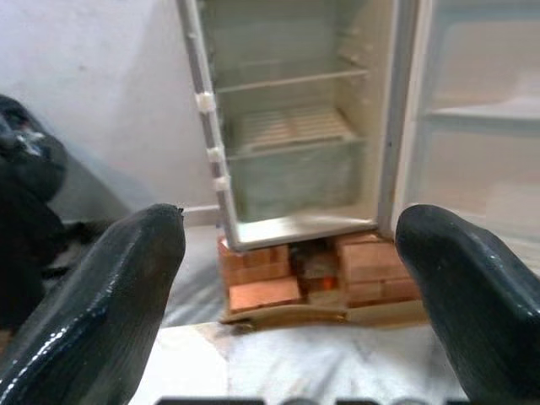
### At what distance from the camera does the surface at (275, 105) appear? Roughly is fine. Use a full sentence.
The surface at (275, 105) has a depth from the camera of 104 cm.

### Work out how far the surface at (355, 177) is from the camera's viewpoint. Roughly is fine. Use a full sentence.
The camera sees the surface at (355, 177) at a depth of 95 cm.

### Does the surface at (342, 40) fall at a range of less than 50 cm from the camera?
No

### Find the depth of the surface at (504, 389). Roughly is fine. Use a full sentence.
The distance from the camera to the surface at (504, 389) is 6 cm.

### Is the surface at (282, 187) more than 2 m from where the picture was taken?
No

